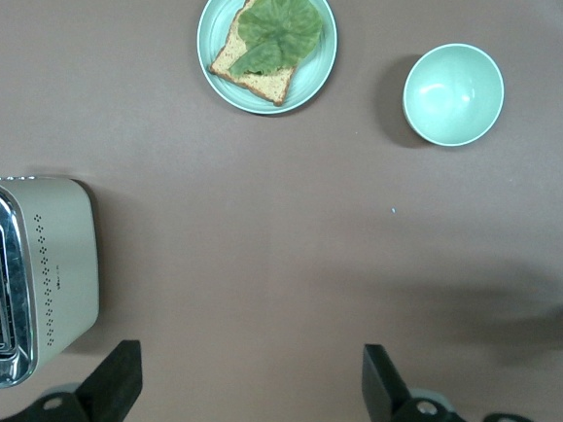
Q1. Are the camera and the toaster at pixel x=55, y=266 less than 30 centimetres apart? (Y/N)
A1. N

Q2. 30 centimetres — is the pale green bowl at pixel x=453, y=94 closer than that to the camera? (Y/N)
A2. N

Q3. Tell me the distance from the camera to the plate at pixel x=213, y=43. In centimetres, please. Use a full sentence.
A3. The image puts the plate at pixel x=213, y=43 at a depth of 55.0 centimetres.

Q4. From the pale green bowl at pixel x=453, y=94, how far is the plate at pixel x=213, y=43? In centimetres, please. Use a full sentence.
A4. The segment joining the pale green bowl at pixel x=453, y=94 and the plate at pixel x=213, y=43 has a length of 35.5 centimetres.

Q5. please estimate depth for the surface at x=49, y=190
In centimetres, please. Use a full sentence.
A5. The range from the camera to the surface at x=49, y=190 is 49.8 centimetres.

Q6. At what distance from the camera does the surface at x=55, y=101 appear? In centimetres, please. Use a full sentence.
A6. The depth of the surface at x=55, y=101 is 57.3 centimetres.

